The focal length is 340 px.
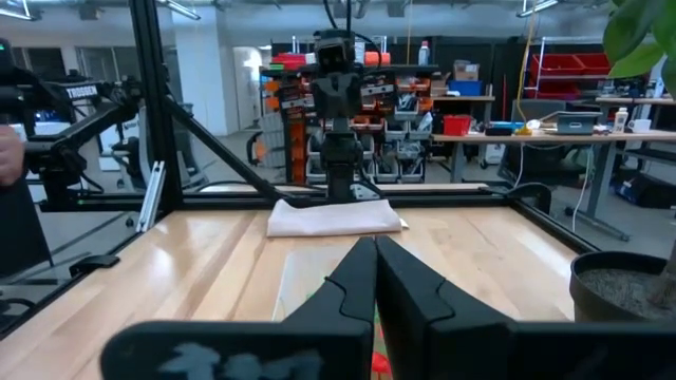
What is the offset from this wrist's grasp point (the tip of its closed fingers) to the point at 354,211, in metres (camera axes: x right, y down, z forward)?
(0.017, 0.021, 0.539)

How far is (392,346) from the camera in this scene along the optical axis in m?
0.08

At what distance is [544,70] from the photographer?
3.57m

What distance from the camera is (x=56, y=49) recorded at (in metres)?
3.92

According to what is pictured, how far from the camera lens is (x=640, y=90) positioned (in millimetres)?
2874

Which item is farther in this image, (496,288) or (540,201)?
(540,201)

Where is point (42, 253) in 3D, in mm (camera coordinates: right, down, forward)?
(-1844, 391, 2111)

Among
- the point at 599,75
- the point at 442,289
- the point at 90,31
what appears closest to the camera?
the point at 442,289

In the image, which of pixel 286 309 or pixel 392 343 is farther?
pixel 286 309

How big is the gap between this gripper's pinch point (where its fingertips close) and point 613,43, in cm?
21.9

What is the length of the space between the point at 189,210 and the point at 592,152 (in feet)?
9.42

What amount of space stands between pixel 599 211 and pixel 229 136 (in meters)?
4.16

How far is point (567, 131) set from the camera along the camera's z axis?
2099mm

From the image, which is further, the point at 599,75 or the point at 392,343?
the point at 599,75

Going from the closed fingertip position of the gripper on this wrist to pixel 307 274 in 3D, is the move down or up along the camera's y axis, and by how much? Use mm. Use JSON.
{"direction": "down", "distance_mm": 96}

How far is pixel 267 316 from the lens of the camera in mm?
386

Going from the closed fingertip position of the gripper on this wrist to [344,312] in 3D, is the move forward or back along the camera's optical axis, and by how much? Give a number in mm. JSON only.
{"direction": "back", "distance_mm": 50}

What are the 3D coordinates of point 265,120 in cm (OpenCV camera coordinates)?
(-55.4, -52.5, 256.7)

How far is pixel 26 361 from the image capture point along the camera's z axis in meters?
0.32

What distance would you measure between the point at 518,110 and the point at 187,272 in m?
2.58

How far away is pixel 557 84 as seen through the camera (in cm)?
359.6

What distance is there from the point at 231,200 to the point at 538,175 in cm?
236.5

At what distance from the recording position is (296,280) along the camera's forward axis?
1.491 ft

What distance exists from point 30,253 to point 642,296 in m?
2.76

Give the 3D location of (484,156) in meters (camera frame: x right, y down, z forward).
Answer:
(1.477, -0.349, 3.493)

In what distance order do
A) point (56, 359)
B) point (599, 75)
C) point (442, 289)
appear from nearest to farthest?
point (442, 289) < point (56, 359) < point (599, 75)

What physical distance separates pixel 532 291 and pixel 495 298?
5.2 cm
